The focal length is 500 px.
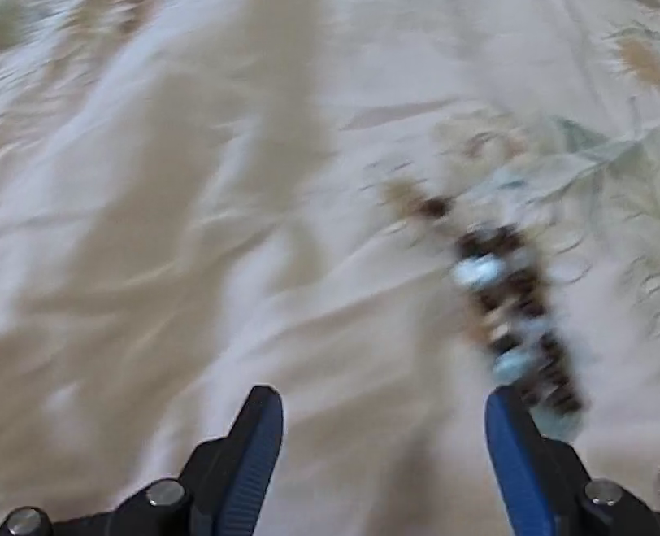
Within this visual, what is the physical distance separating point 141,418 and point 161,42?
153mm

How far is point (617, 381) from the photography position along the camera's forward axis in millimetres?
153

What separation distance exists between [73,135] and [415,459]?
16.2 centimetres

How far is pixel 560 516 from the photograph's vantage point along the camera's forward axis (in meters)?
0.07

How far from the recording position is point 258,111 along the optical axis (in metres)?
0.20

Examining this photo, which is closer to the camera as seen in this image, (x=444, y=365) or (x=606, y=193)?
(x=444, y=365)

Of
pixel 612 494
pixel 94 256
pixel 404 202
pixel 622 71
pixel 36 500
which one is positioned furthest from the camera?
pixel 622 71

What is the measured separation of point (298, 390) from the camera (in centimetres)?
14.7

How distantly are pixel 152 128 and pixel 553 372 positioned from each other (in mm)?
167

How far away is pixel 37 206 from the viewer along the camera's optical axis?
145mm

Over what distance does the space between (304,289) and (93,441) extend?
84mm

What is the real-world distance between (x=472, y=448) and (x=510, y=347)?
0.128ft

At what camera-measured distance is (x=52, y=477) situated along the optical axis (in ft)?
0.40

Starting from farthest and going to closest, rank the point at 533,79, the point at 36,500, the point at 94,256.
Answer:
1. the point at 533,79
2. the point at 94,256
3. the point at 36,500

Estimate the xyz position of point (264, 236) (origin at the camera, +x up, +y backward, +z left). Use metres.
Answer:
(0.011, -0.172, 0.023)

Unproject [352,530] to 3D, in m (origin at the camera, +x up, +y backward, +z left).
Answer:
(-0.075, -0.128, -0.005)

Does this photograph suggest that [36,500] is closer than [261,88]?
Yes

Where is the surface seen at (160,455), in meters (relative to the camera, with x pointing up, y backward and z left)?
(-0.054, -0.134, 0.051)

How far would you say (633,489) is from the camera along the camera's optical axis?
0.436 ft

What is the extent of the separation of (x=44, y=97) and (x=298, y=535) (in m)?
0.22

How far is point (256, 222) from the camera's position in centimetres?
17.3

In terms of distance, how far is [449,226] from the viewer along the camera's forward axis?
0.19m

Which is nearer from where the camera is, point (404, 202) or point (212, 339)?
point (212, 339)
